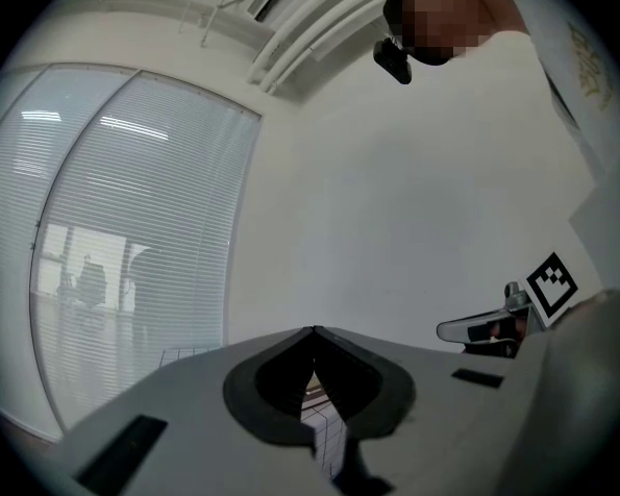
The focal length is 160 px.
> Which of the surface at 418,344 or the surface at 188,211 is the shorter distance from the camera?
the surface at 418,344
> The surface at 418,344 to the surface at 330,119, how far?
123.4 cm
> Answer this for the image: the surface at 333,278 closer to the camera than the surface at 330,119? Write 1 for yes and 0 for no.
1
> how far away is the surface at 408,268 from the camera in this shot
41.5 cm
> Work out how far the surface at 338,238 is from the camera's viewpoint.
64.2 cm
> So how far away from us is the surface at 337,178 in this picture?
71.2 cm
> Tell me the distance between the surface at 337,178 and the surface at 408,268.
51.6 cm
